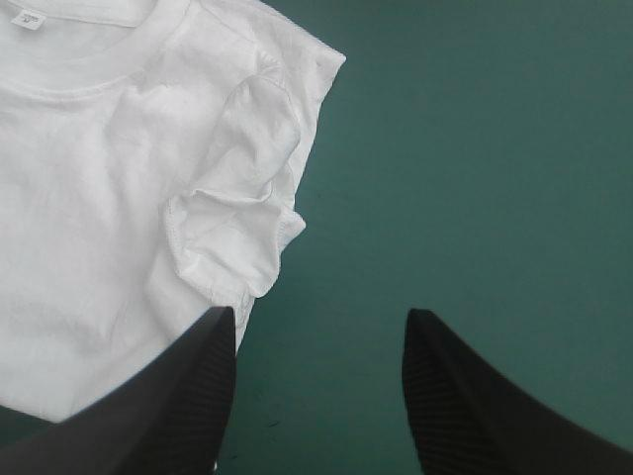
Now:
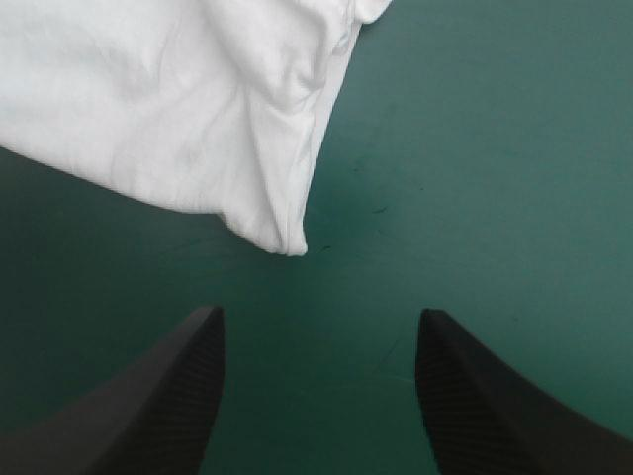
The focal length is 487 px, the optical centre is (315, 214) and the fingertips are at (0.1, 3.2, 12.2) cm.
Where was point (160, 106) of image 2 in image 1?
[111, 361]
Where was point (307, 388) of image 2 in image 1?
out of view
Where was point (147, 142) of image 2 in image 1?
[99, 390]
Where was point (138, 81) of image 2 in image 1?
[95, 344]
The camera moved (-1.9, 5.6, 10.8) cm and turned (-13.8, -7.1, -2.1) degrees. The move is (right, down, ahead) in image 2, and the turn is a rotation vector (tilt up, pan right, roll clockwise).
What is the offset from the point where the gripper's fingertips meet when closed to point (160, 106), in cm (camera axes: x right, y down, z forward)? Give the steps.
In image 1: (111, 361)
Lens distortion: small
Without the rotation = (111, 361) rotated by (13.8, 7.1, 2.1) degrees = (183, 230)
Disparity in y = 230 - 106 = 124 px
Pixels from centre = 230 - 214 = 16 px
Depth = (focal length × move down - pixels from centre × move ahead) / disparity = (487 × 5.6 - 16 × 10.8) / 124 = (2727.2 - 172.8) / 124 = 2554.4 / 124 = 20.6 cm
Right of the camera = (x - centre x) × depth / focal length = (160 - 315) × 20.6 / 487 = -6.6 cm
Down from the camera = (y - centre y) × depth / focal length = (106 - 214) × 20.6 / 487 = -4.6 cm
Offset = (right, down, depth) - fingertips = (-6.6, -4.6, 20.6) - (0.1, 3.2, 12.2) = (-6.7, -7.8, 8.4) cm
If I closed now, would that point be between the fingertips? no
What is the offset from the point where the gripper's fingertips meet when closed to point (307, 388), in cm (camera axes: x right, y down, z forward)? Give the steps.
In image 1: out of view, so can't triangulate
Depth by eye ≈ 23.7 cm
Right of the camera = (x - centre x) × depth / focal length = (307 - 315) × 23.7 / 487 = -0.4 cm
Down from the camera = (y - centre y) × depth / focal length = (388 - 214) × 23.7 / 487 = 8.5 cm
Offset = (right, down, depth) - fingertips = (-0.4, 8.5, 23.7) - (0.1, 3.2, 12.2) = (-0.5, 5.3, 11.5) cm
If I closed now, would that point be between the fingertips? no
